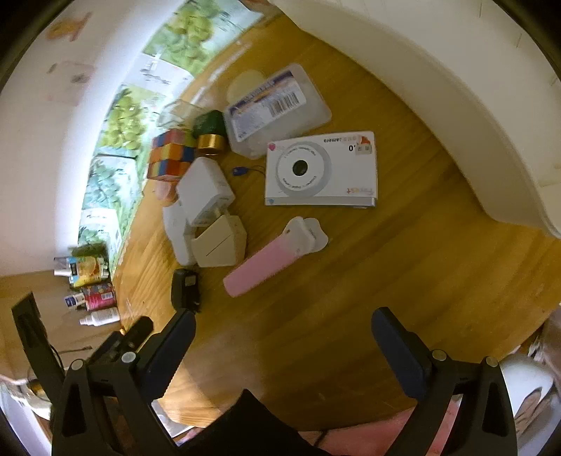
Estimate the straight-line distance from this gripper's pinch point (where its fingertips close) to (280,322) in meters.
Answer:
0.082

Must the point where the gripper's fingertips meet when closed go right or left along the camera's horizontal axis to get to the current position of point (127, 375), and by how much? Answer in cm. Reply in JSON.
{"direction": "left", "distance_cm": 5.7}

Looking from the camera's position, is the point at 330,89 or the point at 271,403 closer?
the point at 330,89

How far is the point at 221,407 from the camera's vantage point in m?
0.273

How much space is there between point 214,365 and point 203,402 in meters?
0.127

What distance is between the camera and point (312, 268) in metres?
0.182

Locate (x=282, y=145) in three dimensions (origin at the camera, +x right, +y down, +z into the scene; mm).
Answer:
(-1, -83, 163)

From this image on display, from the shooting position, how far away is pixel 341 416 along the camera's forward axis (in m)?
0.176

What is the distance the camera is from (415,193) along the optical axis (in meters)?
0.136

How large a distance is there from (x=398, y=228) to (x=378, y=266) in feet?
0.108

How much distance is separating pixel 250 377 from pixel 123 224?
16.08 inches

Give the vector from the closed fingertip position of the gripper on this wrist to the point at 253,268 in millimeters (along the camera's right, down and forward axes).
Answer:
(-27, -19, 55)

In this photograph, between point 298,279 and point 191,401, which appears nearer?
point 298,279

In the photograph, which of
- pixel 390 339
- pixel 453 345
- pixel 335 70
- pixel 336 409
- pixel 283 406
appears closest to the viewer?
pixel 390 339

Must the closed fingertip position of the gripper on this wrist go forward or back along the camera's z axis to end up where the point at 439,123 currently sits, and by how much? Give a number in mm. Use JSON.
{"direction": "back", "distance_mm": 33}

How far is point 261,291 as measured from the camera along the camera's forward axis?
21.0 cm

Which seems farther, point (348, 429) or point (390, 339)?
point (348, 429)

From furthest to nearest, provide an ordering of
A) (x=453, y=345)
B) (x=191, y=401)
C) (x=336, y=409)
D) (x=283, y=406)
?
1. (x=191, y=401)
2. (x=283, y=406)
3. (x=336, y=409)
4. (x=453, y=345)

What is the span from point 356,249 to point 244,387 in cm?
22.4

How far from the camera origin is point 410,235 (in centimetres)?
14.1

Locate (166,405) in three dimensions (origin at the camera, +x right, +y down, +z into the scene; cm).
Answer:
(-32.4, 43.2, 41.0)

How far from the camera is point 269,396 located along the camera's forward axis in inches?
8.63

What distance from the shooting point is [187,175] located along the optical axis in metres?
0.210

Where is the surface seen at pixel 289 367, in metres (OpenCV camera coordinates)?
(0.006, 0.125, 0.202)

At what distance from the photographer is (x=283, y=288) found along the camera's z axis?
0.197 m

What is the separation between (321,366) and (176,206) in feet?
0.794

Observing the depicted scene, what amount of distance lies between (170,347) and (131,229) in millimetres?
391
